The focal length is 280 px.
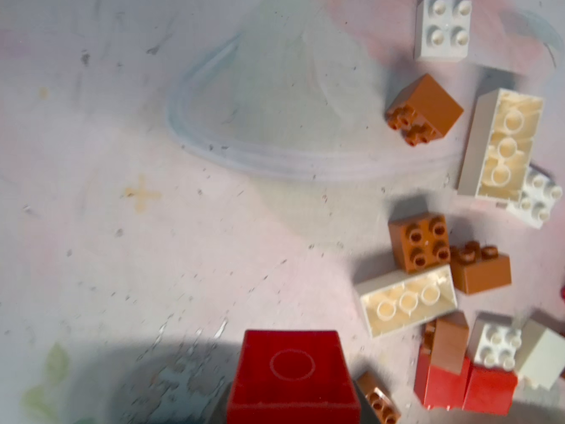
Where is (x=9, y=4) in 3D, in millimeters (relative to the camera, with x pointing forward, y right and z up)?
(185, -166, 118)

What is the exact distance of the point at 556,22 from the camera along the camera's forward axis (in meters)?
0.199

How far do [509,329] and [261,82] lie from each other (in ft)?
0.828

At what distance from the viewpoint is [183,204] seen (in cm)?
20.0

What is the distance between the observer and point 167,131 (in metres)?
0.195

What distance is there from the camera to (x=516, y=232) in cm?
21.3

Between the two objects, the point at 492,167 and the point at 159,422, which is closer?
the point at 492,167

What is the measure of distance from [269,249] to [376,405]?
13.3 cm

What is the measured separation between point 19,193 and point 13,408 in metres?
0.152

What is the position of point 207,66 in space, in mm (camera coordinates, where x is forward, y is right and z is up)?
(192, -49, 88)

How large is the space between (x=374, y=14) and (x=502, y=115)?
4.11 inches

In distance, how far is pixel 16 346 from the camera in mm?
205

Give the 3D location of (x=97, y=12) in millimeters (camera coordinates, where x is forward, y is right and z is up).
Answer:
(187, -115, 116)

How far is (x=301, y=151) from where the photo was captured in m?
0.200

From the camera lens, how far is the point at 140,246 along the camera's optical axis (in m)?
0.202

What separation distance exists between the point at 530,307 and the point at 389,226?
13.6 centimetres

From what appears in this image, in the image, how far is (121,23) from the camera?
188mm

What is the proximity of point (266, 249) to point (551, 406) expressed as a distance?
27.8 centimetres

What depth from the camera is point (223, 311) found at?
0.684 feet

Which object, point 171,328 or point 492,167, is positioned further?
point 171,328
